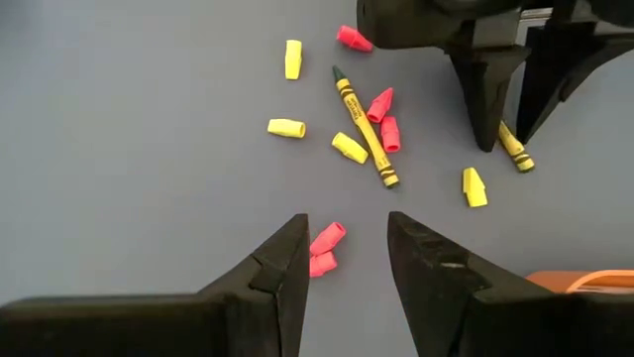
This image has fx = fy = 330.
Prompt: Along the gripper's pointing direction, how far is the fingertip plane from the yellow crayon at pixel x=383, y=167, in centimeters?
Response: Approximately 10.2 centimeters

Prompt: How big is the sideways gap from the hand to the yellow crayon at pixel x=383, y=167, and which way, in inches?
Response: Right by 1.3 inches

